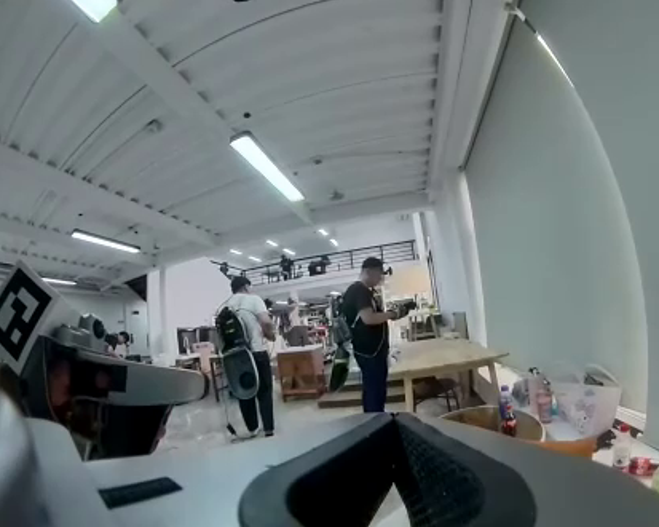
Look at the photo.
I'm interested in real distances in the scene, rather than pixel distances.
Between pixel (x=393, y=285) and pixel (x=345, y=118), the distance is eleven feet.
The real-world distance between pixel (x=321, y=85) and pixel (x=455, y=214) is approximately six feet.
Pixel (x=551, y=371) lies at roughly three feet from the camera.
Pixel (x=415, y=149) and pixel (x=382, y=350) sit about seven feet from each other.
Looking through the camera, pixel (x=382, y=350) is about six feet away.
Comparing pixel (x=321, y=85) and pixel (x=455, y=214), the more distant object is pixel (x=455, y=214).
